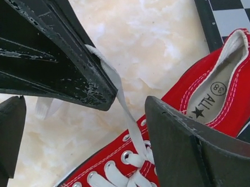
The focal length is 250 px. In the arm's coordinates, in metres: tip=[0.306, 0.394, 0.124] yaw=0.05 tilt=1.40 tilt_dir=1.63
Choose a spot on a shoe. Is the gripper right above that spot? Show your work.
Shoe: at (217, 95)
Going straight down, the gripper lands at: (83, 102)
Gap right in the picture ~ 0.103 m
Gap up in the picture ~ 0.021 m
Picture right, in the arm's axes = (cos(yaw), sin(yaw)) = (cos(0.05), sin(0.05)) = (0.999, 0.050)
Picture up, in the arm's axes = (-sin(yaw), cos(yaw)) = (-0.050, 0.999)
Move = gap right * picture right + gap up * picture up = 0.103 * (0.999, 0.050) + 0.021 * (-0.050, 0.999) = (0.102, 0.026) m
Target = tip + move = (0.306, 0.394) + (0.102, 0.026) = (0.408, 0.420) m
Length of the move = sqrt(0.102**2 + 0.026**2) = 0.105 m
Lined up (within 0.02 m)? 0.105 >= 0.02, so no
